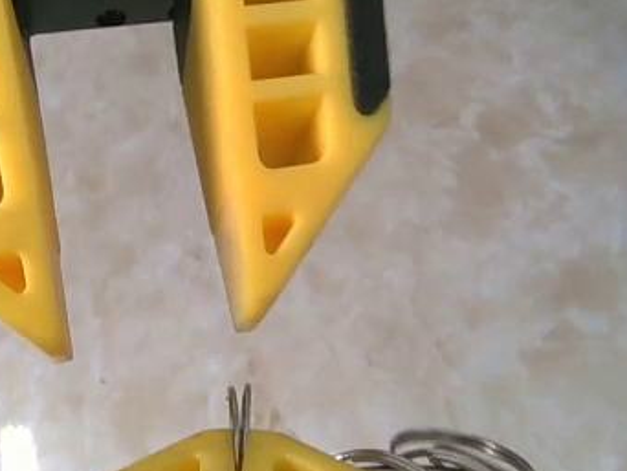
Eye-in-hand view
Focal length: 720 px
Input: Camera-to-pixel (512, 394) range?
Output: 451 mm from the camera.
Input: Estimate the distance that separates pixel (512, 394) and pixel (354, 198).
Output: I'd say 170 mm.
Input: is pixel (307, 11) closer than 200 mm to the camera
Output: yes
Input: From the camera, how far is pixel (90, 398)?
Output: Looks like 474 mm.
Input: From the viewpoint of this shot, is pixel (605, 125) under 220 mm away?
Output: no
